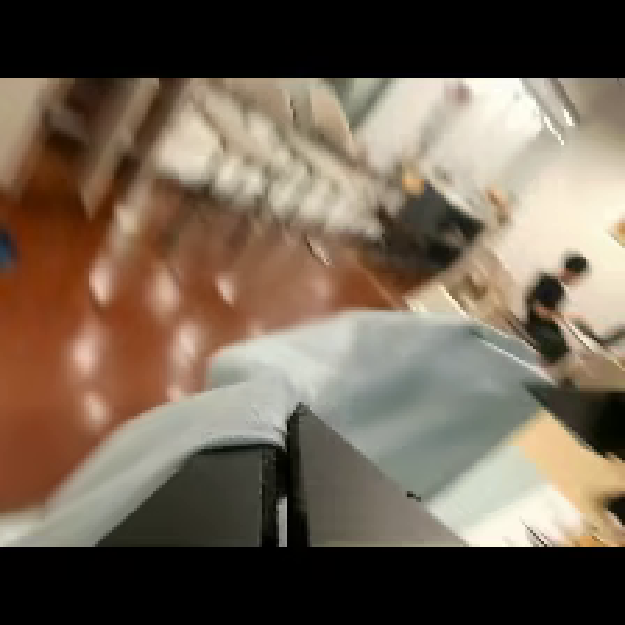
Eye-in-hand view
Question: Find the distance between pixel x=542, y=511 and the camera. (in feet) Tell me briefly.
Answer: 5.6 ft.

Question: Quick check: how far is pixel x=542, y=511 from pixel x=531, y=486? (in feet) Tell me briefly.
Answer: About 0.3 ft, straight-line.

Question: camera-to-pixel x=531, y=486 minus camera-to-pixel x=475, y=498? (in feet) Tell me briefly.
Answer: About 0.8 ft further away.

